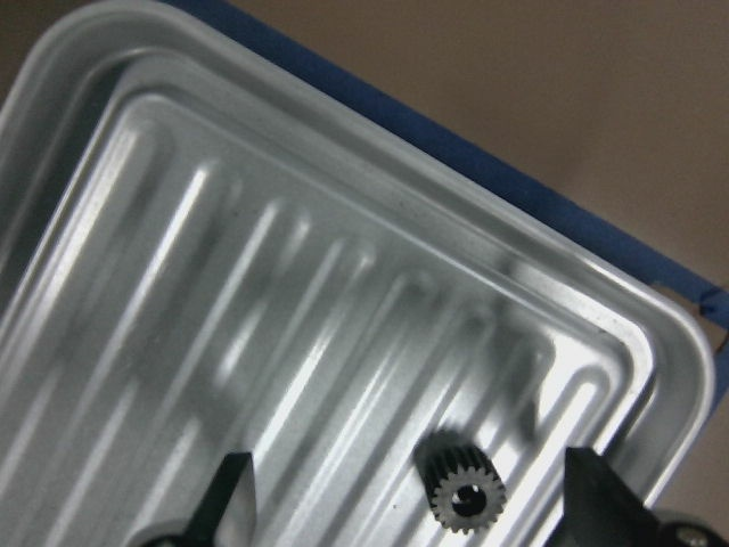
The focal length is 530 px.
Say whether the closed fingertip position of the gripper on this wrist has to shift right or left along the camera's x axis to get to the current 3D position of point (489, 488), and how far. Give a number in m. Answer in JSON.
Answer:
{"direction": "right", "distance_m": 0.022}

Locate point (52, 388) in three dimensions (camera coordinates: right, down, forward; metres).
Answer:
(-0.087, 0.032, 0.146)

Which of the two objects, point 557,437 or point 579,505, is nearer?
point 579,505

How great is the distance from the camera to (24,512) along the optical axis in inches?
5.92

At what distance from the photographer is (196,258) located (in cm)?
14.4

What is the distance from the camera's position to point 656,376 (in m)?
0.159

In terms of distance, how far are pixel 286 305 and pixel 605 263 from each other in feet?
0.300

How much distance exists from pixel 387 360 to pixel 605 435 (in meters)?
0.072

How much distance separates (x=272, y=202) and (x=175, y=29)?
48 mm

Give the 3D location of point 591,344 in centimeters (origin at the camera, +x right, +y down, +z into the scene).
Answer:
(6.6, 2.1, 15.7)

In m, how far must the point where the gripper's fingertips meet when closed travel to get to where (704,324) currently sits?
0.101

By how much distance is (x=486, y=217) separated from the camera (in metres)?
0.148

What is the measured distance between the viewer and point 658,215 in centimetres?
15.6

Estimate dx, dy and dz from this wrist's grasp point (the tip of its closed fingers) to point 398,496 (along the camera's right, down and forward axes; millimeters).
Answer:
(-2, 9, -2)

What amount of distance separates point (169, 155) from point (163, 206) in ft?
0.045

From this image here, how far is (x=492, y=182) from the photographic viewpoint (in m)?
0.150

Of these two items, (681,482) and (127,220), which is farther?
(681,482)

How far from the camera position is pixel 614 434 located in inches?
6.36

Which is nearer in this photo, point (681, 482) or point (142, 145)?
point (142, 145)

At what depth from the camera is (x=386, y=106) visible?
14.5cm

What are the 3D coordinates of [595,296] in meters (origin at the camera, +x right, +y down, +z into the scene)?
(0.066, 0.007, 0.154)

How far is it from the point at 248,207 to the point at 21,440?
92mm

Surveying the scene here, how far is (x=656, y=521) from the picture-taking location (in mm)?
111

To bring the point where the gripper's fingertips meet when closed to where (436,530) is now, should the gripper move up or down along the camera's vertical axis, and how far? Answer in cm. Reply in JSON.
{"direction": "down", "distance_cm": 2.1}
